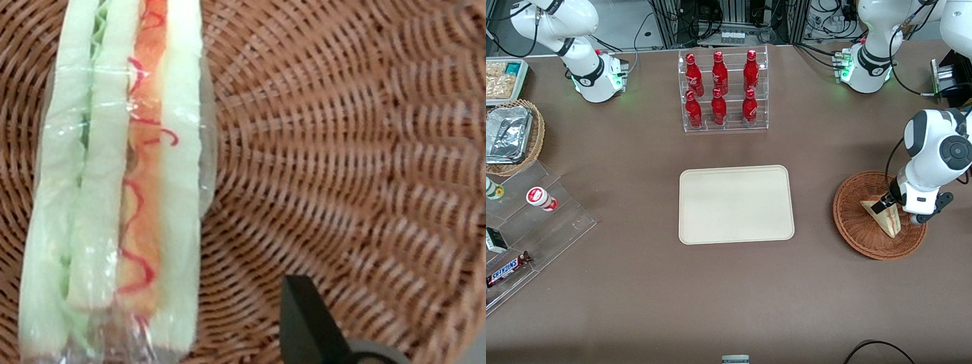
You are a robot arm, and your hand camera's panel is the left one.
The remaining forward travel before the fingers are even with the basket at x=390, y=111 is 3.7 inches.
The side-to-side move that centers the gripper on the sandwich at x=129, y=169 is 0.1 inches right.
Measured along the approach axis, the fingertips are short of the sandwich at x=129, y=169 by 0.3 inches.
